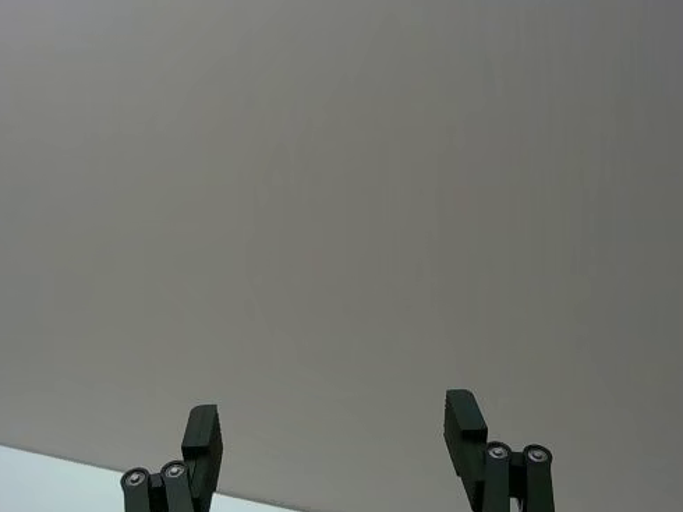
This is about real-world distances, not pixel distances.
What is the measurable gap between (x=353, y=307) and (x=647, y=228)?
19.1 centimetres

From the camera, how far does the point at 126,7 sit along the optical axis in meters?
0.411

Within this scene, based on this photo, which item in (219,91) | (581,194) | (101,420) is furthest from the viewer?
(101,420)

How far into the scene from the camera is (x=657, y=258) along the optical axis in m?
0.310

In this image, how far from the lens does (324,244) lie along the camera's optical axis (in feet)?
1.297

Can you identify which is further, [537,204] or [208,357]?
[208,357]

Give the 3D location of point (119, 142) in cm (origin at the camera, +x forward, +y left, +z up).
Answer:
(44.7, 18.5, 9.4)

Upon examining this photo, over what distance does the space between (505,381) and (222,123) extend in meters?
0.270

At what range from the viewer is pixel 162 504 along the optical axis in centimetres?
13.7

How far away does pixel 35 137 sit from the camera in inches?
18.97

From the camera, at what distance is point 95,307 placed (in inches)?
20.00

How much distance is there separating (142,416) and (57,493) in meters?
0.094

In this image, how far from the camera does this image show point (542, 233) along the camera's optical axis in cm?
33.2

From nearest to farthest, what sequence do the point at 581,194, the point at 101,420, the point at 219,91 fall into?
the point at 581,194 → the point at 219,91 → the point at 101,420

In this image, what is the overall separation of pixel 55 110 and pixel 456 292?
372 mm

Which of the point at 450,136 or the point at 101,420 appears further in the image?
the point at 101,420

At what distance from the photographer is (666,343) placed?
318 millimetres

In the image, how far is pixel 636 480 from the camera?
13.51 inches

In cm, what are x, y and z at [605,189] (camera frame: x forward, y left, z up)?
(31.2, -14.8, 3.8)

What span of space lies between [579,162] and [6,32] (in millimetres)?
472

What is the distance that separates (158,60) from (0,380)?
1.366 ft

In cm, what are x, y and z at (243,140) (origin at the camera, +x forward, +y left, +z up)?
(40.2, 7.3, 8.5)

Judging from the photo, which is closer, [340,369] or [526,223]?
[526,223]
